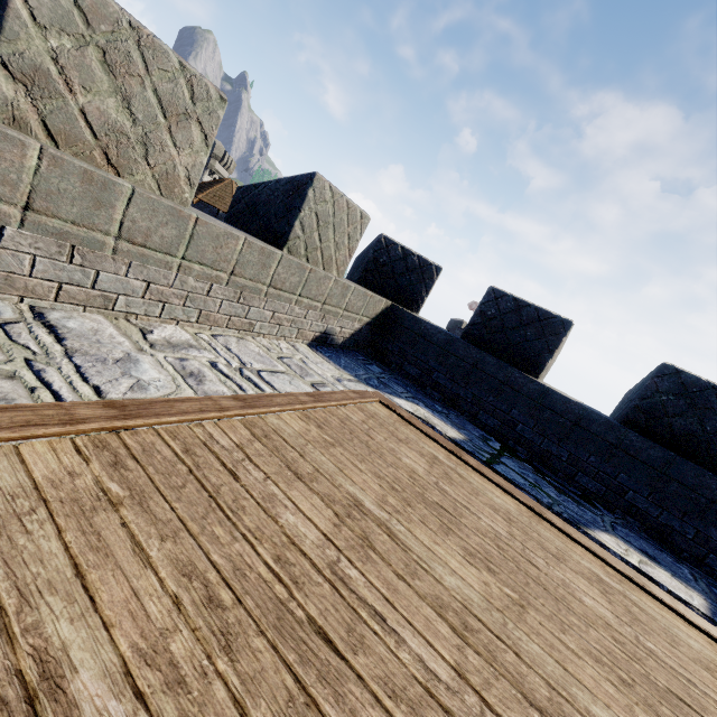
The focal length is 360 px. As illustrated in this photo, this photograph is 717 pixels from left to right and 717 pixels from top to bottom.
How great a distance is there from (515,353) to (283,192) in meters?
4.04

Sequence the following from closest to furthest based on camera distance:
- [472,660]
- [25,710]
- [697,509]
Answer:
[25,710]
[472,660]
[697,509]

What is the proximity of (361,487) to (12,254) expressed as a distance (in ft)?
8.79

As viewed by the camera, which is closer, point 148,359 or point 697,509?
point 148,359

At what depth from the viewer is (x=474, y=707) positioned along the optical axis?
1334 mm

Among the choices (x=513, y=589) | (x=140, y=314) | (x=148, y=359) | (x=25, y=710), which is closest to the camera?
(x=25, y=710)

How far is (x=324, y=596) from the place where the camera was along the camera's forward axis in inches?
57.7

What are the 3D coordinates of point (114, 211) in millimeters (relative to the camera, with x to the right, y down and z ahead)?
(-1744, -1055, 2566)

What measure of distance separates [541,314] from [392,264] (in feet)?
8.53

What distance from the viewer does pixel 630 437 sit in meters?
4.59

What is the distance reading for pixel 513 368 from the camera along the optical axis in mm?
5332

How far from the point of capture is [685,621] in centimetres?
279

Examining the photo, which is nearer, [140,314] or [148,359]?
[148,359]

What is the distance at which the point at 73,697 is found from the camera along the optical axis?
874 mm

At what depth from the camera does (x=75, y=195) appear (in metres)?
2.36

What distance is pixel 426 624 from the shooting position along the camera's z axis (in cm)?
158

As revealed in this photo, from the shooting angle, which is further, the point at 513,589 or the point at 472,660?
the point at 513,589

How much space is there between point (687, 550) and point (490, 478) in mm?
2912

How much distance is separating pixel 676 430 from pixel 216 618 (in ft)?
18.5

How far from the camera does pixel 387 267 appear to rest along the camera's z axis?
21.2 feet

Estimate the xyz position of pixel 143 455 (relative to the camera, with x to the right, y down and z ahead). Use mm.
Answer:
(-1020, 461, 1705)

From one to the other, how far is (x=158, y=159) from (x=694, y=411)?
6439 millimetres

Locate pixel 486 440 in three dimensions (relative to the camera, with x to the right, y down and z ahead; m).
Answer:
(1.76, 1.13, 4.92)
